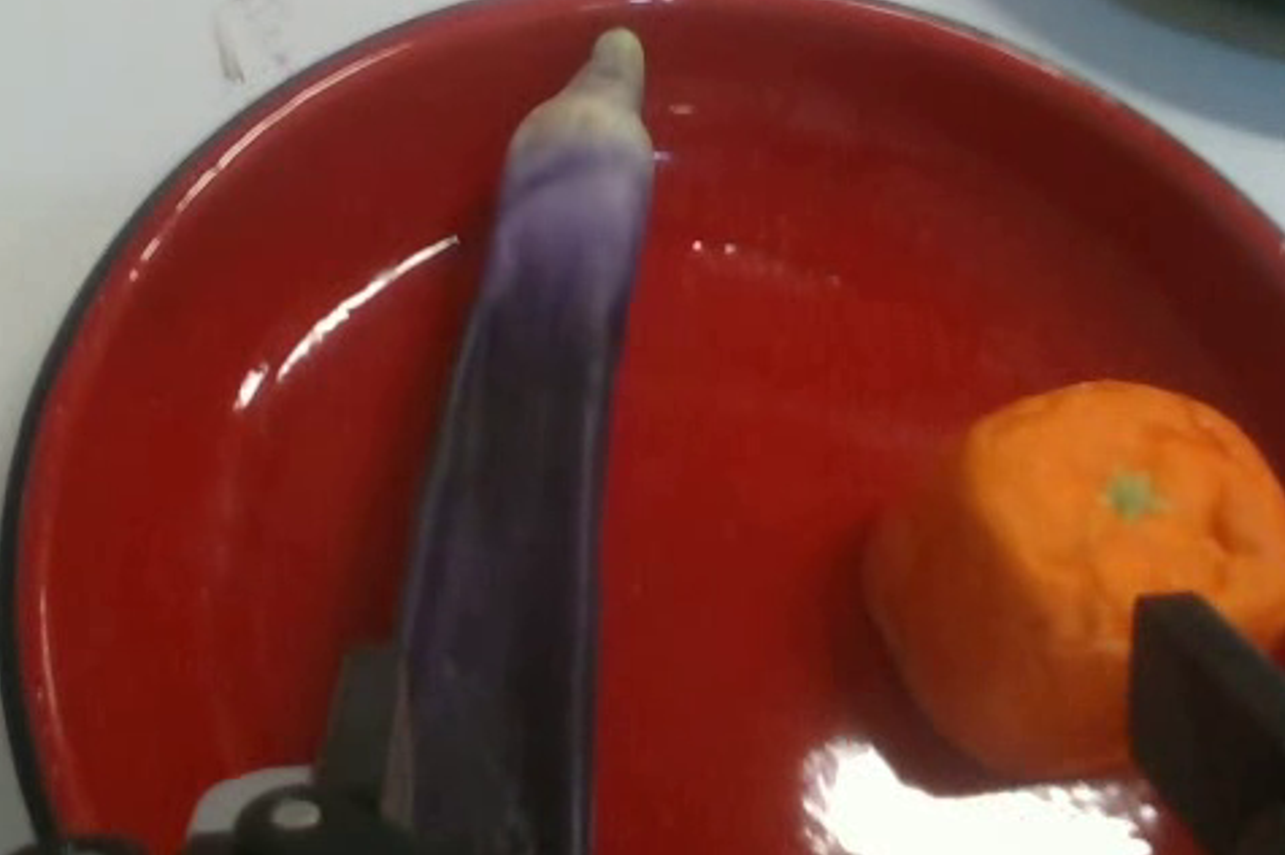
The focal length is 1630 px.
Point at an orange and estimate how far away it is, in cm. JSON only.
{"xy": [1088, 566], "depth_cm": 25.8}
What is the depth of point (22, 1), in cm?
37.3
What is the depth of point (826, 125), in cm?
34.6
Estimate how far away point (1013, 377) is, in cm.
33.0
